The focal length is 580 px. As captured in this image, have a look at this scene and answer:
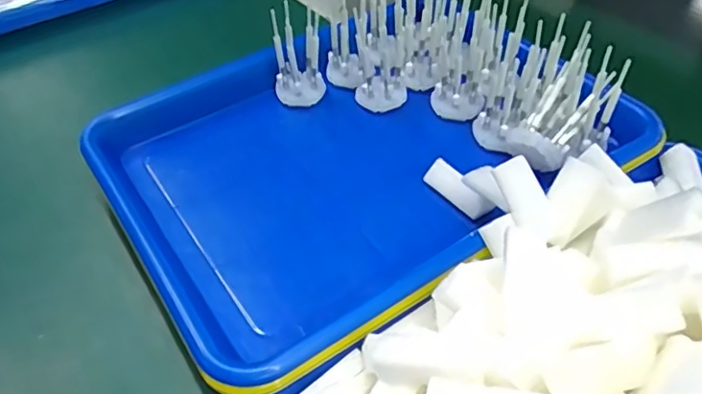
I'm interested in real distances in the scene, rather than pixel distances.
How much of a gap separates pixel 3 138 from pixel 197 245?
0.870 ft

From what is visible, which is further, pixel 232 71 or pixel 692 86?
pixel 692 86

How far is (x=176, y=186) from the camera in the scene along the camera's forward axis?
394 millimetres

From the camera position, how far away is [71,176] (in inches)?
17.15

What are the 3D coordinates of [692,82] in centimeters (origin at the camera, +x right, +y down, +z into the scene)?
(80.3, -26.8, 140.4)

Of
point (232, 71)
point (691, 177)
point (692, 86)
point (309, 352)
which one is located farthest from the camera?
point (692, 86)

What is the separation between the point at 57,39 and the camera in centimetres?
58.3

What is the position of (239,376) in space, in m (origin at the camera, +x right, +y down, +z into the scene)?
(-0.052, 0.084, 0.267)

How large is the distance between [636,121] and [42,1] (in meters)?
0.551

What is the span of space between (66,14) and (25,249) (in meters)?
0.326

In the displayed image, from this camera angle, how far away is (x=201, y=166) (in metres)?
0.416

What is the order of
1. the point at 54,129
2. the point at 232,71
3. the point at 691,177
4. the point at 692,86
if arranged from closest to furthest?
the point at 691,177 < the point at 232,71 < the point at 54,129 < the point at 692,86

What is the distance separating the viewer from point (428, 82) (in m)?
0.461

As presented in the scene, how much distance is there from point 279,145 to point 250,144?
23mm

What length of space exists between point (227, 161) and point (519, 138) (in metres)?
0.205

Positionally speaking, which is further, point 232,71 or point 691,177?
point 232,71

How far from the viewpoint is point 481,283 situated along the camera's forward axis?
0.854ft

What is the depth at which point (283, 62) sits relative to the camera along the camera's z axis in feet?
1.453

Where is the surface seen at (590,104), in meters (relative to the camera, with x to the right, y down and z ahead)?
(0.152, -0.059, 0.375)

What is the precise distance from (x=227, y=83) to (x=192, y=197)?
106mm

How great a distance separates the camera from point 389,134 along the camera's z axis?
43.4cm

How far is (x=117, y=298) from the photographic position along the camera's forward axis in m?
0.344
